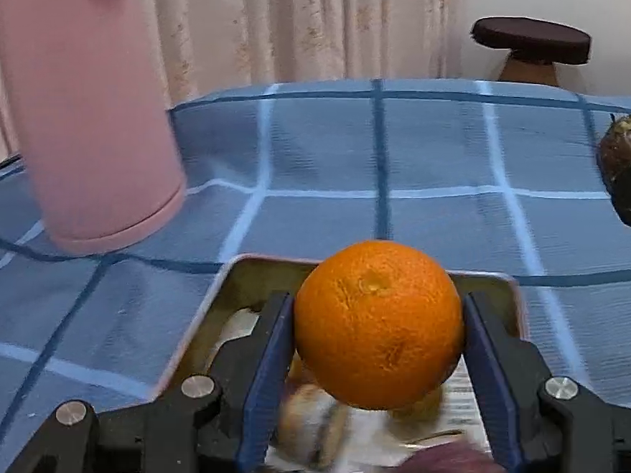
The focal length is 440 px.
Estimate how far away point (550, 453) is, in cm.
6.2
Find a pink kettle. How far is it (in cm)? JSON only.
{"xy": [81, 81], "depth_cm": 24.3}
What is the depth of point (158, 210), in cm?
32.0
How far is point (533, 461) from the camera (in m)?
0.062
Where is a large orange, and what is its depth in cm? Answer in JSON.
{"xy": [376, 311], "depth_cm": 10.1}
